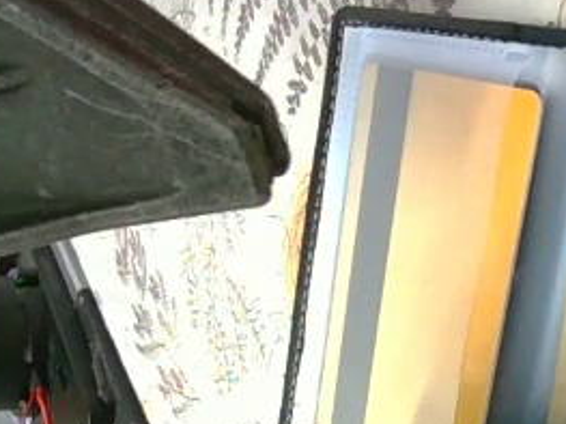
Tell me how far into the scene pixel column 285, row 44 sits, measured from the camera.
(A) 54 cm
(B) 36 cm
(C) 16 cm
(D) 24 cm

D

Pixel column 224, row 20 vs pixel column 24, row 35: is the first one farther from the camera?
(A) Yes
(B) No

A

What's the camera depth reading for pixel column 455, row 128?
(A) 4 cm
(B) 15 cm
(C) 29 cm
(D) 8 cm

B

Is the camera closer to pixel column 403, row 328 than to pixel column 214, row 366?
(A) Yes
(B) No

A

Given 9 cm, is pixel column 287, row 181 nearer the camera than that?
(A) No
(B) Yes

A

I want to know how far pixel column 287, row 181 is from pixel column 455, row 128.
(A) 12 cm
(B) 18 cm
(C) 9 cm
(D) 26 cm

C

How far is pixel column 285, row 44 away from pixel column 214, row 366?
(A) 3 cm
(B) 5 cm
(C) 10 cm

C

